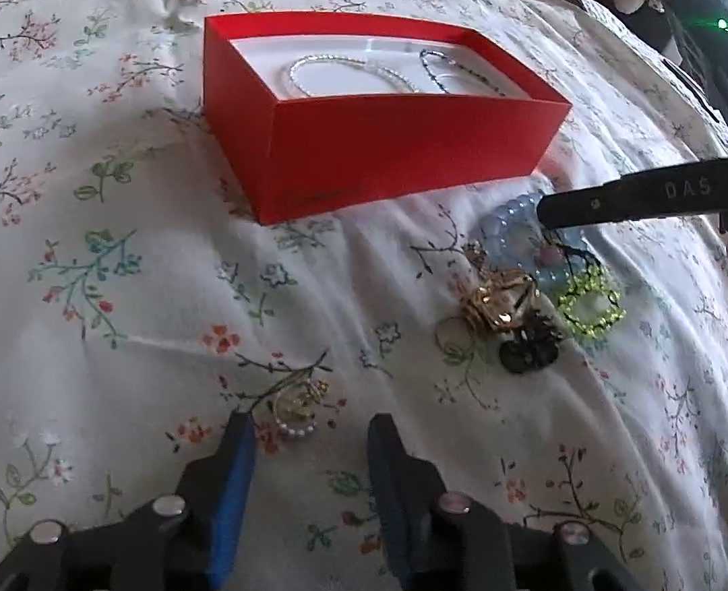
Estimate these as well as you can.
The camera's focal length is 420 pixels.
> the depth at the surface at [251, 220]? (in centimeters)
The depth is 15.8 cm.
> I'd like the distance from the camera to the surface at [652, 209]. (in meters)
It's 0.140 m away.
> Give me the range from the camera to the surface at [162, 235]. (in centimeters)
That's 14.1 cm.
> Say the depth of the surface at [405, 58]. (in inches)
It's 8.2 in away.
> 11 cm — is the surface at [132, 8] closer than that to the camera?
No.
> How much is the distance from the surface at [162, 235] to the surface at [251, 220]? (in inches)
Roughly 1.4 in.
